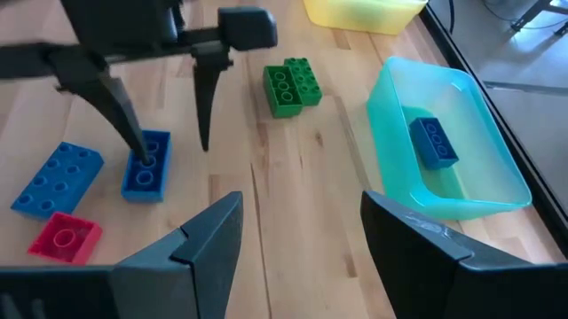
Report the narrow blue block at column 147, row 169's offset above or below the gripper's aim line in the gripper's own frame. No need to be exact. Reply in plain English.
The gripper's vertical error to the narrow blue block at column 147, row 169, expressed in its own frame, is 4cm down.
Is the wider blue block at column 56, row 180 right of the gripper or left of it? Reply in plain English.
The side of the gripper that the wider blue block at column 56, row 180 is on is the left.
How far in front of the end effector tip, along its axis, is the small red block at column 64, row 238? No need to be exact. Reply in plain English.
Along the gripper's pointing direction, the small red block at column 64, row 238 lies ahead of the fingertips by 8cm.
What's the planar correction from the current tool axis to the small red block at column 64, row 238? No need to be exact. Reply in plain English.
The sideways and vertical offset from the gripper's axis to the small red block at column 64, row 238 is 17cm left and 7cm down.
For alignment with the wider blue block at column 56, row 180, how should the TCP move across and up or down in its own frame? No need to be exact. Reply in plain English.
To line the gripper up with the wider blue block at column 56, row 180 in its own frame, it should move 19cm left and 4cm down.
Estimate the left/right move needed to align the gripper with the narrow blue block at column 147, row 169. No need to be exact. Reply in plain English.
Measured sideways from the fingers, the position of the narrow blue block at column 147, row 169 is 13cm left.
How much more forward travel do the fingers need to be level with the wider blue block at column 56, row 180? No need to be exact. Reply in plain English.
Along the gripper's pointing direction, the wider blue block at column 56, row 180 lies ahead of the fingertips by 11cm.
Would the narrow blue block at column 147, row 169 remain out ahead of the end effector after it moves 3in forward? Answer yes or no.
yes
